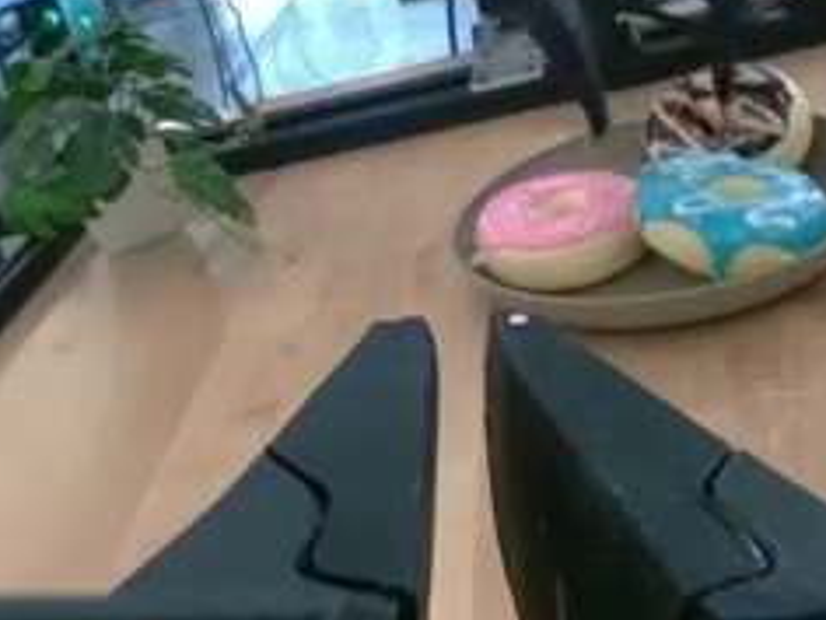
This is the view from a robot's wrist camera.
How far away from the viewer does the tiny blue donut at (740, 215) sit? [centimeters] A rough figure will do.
about 46 centimeters

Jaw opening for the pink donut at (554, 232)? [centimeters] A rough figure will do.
about 7 centimeters

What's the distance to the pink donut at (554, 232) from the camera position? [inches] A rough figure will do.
about 20 inches

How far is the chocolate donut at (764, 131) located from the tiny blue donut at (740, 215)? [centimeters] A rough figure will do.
about 9 centimeters

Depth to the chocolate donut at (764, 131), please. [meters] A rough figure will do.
about 0.54 meters

